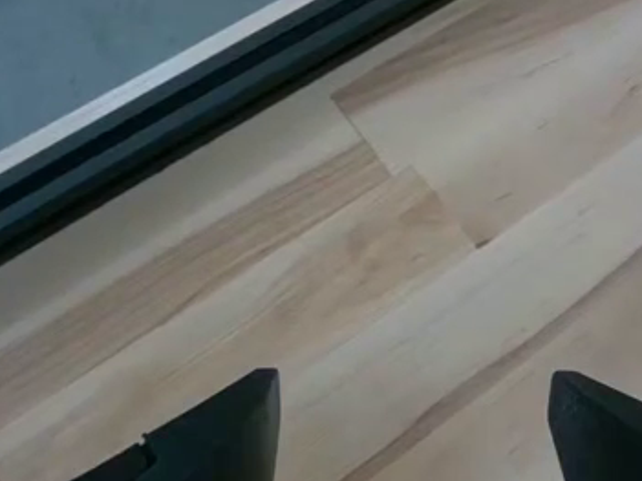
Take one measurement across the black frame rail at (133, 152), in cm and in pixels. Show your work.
Physical size ≈ 3.2 cm
Endpoints: (110, 113), (147, 176)
Size in the image = sqrt((147 - 110)^2 + (176 - 113)^2) = 73 px
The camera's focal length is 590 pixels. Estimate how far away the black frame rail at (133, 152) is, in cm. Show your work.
Distance = focal length * physical size / size in the image = 590 * 3.2 / 73 = 25.9 cm
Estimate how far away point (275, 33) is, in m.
0.283
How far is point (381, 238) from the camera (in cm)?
28.3
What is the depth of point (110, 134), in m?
0.259
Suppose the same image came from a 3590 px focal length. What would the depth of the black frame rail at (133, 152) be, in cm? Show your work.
Distance = focal length * physical size / size in the image = 3590 * 3.2 / 73 = 157.4 cm
